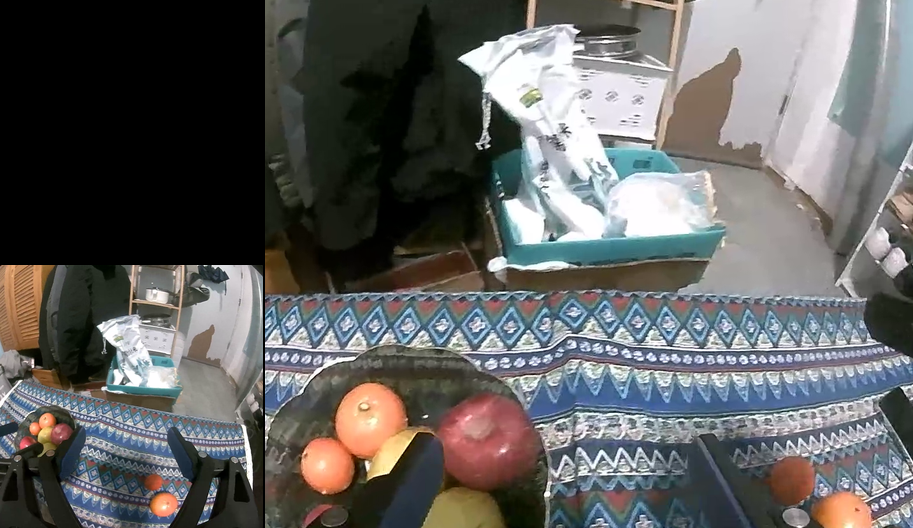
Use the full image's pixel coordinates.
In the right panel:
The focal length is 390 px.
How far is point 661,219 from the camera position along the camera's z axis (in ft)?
2.049

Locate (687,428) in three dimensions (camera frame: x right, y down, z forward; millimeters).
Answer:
(93, 147, 330)

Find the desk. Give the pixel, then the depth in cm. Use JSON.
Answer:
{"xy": [630, 386], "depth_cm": 34.2}

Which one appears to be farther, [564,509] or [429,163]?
[429,163]

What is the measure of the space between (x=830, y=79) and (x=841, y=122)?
20.7 centimetres

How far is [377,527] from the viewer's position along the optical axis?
60 mm

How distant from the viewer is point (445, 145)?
1.884ft

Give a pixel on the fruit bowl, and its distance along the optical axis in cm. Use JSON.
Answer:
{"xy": [279, 445], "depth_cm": 22.5}

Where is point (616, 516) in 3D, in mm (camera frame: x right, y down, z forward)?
(23, 181, 241)

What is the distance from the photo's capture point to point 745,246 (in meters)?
1.278

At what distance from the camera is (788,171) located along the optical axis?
1.749 m

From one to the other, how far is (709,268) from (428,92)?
2.968 feet

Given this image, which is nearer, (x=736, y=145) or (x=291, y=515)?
(x=291, y=515)

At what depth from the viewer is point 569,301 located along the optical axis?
15.59 inches

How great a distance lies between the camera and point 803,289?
1.159 meters

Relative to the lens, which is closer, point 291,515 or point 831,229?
point 291,515

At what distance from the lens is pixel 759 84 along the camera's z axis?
5.175ft

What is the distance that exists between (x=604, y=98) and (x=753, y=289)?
28.12 inches

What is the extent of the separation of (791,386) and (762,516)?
1.285ft
